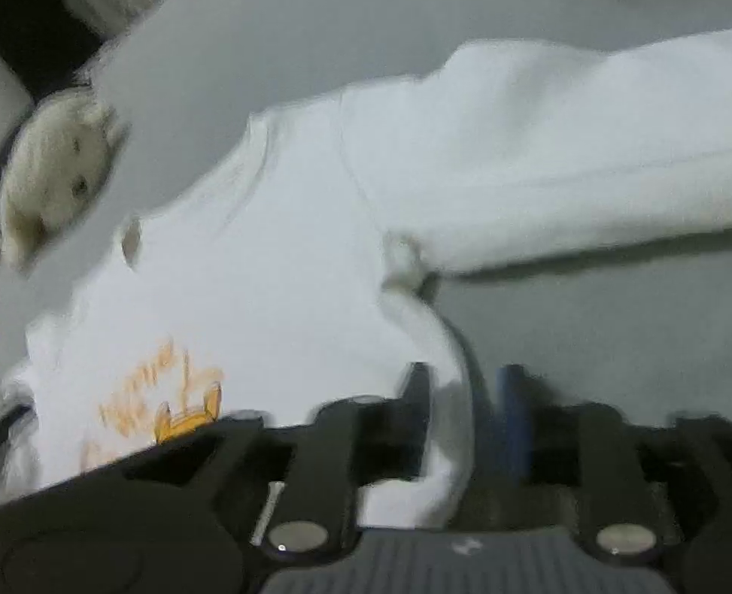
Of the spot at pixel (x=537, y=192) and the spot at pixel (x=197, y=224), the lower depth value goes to the spot at pixel (x=537, y=192).
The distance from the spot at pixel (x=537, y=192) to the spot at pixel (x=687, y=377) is 7.6 cm.
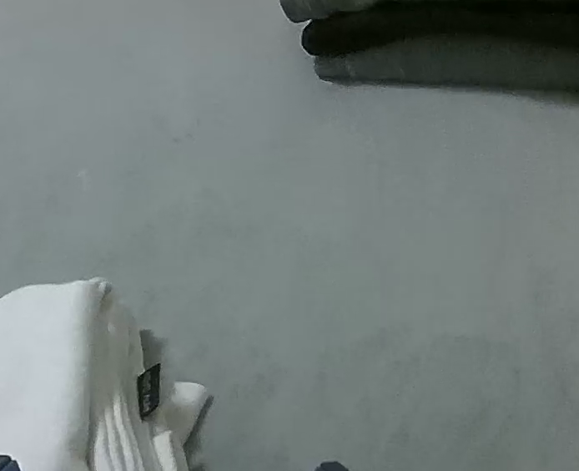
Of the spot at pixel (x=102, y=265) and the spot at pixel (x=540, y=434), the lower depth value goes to the spot at pixel (x=540, y=434).
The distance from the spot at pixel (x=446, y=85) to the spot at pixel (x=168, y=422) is 23.7 cm.
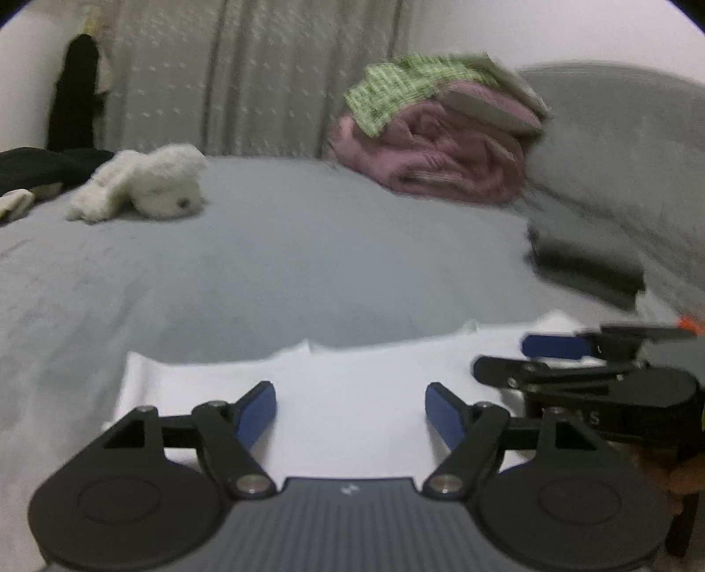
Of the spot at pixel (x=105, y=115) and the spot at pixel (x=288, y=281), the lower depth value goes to the spot at pixel (x=288, y=281).
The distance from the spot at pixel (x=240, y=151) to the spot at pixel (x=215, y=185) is 164.4 cm.
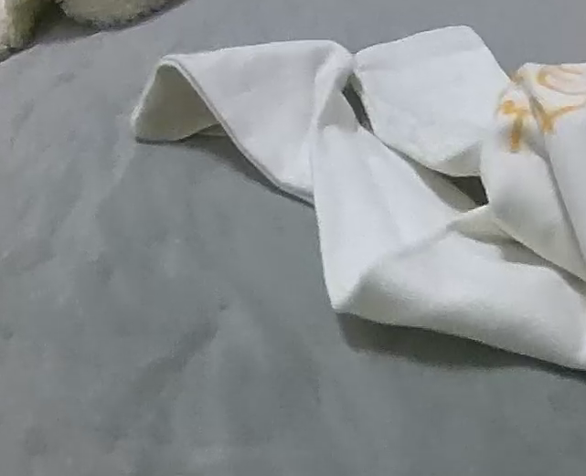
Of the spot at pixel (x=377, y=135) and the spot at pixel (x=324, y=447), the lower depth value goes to the spot at pixel (x=324, y=447).
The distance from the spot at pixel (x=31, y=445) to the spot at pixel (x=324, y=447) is 12.1 cm.
